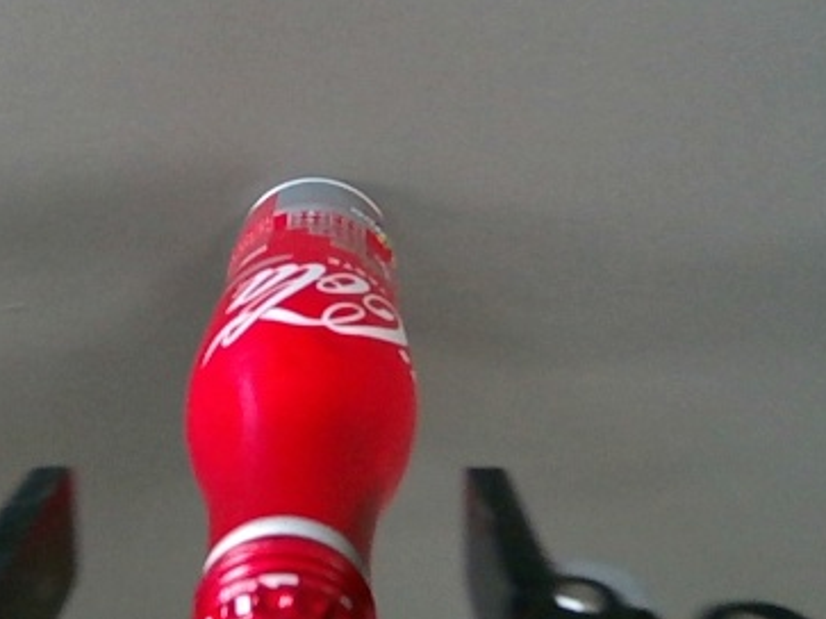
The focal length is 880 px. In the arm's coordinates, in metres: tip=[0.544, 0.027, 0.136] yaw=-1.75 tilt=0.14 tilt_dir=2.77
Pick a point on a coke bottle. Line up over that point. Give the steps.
Coke bottle: pixel (296, 403)
Where the gripper would land: (257, 500)
Offset right in the image ≈ 0.008 m
Offset up in the image ≈ 0.018 m
Image right, in the arm's axes = (cos(yaw), sin(yaw)) = (cos(-1.75), sin(-1.75)) = (-0.178, -0.984)
Image up, in the arm's axes = (-sin(yaw), cos(yaw)) = (0.984, -0.178)
Move = offset right × image right + offset up × image up = 0.008 × (-0.178, -0.984) + 0.018 × (0.984, -0.178) = (0.016, -0.011) m
Target = tip + move = (0.544, 0.027) + (0.016, -0.011) = (0.560, 0.016) m
Length of the move = √(0.016² + (-0.011)²) = 0.019 m
Already lined up (within 0.02 m)? 0.019 < 0.02, so yes
